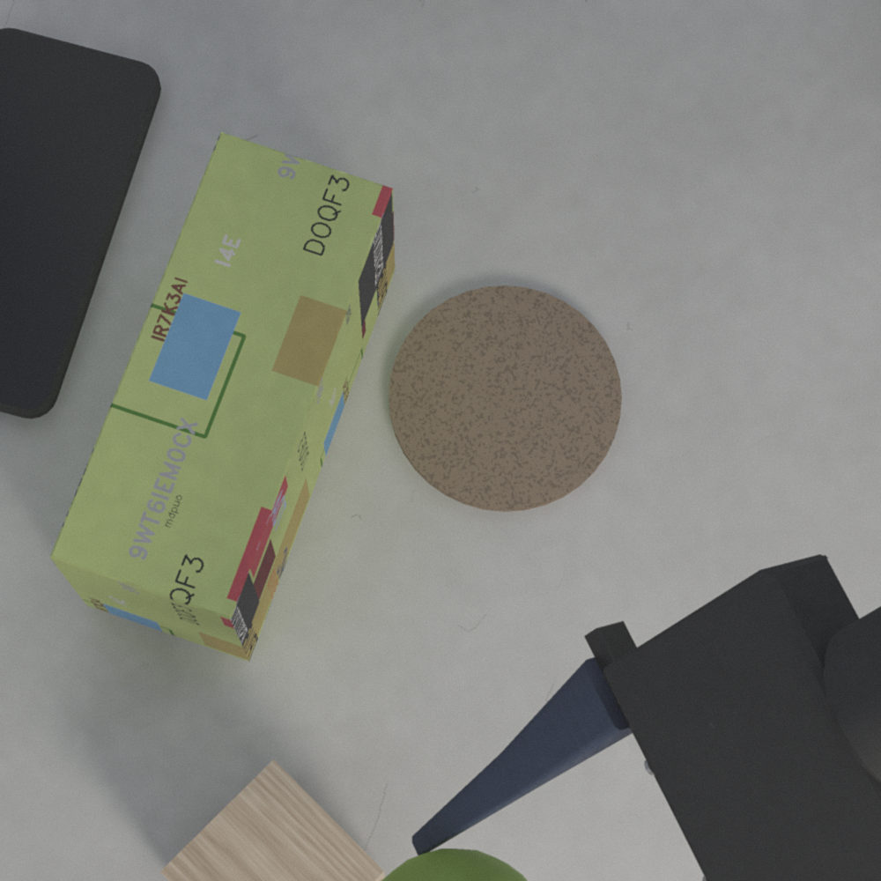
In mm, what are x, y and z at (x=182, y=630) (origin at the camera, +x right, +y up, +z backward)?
(-94, -69, -788)

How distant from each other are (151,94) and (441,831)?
1.159ft

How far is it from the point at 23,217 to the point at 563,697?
35.2 cm

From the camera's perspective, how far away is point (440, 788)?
2.614ft

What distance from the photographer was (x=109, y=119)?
0.86 metres

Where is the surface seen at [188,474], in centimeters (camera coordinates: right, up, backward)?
(-8.6, -1.2, -73.6)

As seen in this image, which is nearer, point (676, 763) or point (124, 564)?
point (676, 763)

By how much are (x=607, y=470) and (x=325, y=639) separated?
12.6 cm

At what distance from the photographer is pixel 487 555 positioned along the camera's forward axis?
820 mm

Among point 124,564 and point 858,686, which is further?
point 124,564

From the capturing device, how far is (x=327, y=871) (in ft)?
2.41

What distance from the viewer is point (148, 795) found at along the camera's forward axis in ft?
2.61

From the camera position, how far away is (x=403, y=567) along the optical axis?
818 mm

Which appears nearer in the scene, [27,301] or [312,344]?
[312,344]

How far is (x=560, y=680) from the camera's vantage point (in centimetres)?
80.8

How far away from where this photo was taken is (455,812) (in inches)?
25.11

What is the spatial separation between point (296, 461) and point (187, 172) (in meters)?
0.16
